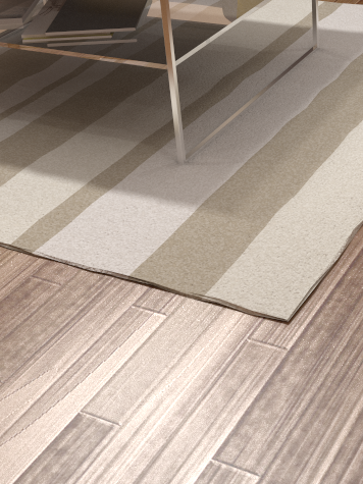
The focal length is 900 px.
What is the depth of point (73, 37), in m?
2.529
